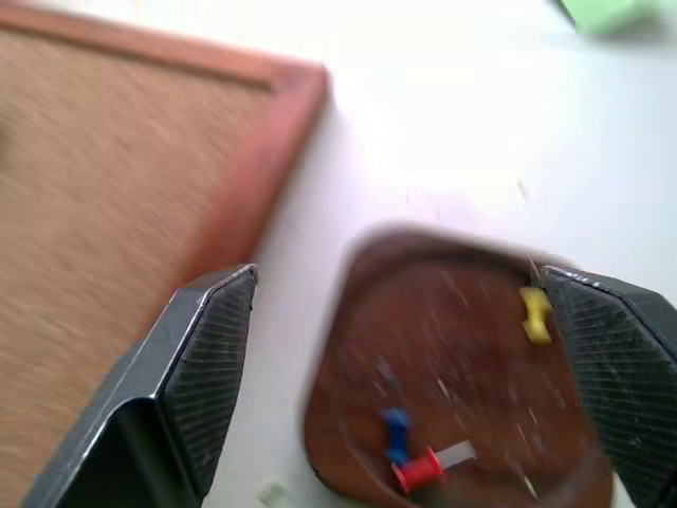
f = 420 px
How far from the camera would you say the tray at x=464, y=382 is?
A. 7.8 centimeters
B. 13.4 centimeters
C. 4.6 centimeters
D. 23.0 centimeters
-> B
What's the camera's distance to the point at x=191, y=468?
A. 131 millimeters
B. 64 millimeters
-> B
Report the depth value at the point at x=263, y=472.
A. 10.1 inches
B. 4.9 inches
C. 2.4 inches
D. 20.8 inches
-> B
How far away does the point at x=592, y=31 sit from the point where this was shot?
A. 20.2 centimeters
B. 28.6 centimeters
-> A
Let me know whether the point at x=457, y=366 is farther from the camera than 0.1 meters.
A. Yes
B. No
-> A
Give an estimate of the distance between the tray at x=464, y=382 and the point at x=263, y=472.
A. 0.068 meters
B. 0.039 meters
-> A
